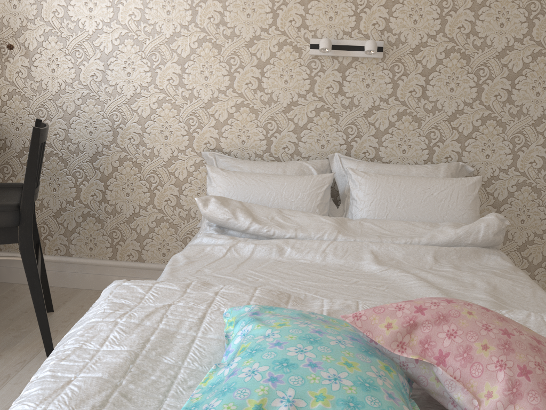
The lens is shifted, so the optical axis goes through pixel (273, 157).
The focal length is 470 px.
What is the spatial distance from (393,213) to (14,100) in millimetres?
1842

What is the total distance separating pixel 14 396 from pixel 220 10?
168cm

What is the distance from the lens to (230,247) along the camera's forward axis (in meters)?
1.54

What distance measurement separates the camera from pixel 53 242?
92.6 inches

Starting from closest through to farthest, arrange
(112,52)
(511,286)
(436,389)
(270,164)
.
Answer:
1. (436,389)
2. (511,286)
3. (270,164)
4. (112,52)

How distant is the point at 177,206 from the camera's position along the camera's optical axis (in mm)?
2278

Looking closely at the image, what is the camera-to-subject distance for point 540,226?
215cm

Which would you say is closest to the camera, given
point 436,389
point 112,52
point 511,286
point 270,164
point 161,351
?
point 436,389

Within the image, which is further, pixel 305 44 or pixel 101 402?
pixel 305 44

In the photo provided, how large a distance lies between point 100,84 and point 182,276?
4.10ft

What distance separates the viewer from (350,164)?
2.08m

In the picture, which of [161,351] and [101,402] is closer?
[101,402]

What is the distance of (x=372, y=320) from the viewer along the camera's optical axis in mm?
745

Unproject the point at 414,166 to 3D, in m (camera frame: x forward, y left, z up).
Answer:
(2.05, -0.61, -0.04)

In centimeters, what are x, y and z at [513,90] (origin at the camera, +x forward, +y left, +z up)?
(208, -107, 30)

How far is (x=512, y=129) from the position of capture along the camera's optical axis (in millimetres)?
2104

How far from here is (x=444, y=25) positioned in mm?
2073

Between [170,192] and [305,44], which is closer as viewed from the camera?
[305,44]

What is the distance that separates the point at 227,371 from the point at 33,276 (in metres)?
1.27

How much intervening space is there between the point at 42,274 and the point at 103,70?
3.15ft

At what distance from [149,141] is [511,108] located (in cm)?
166

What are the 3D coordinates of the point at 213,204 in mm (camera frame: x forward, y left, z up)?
(1702, 217, -170)

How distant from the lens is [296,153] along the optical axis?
2.20 metres
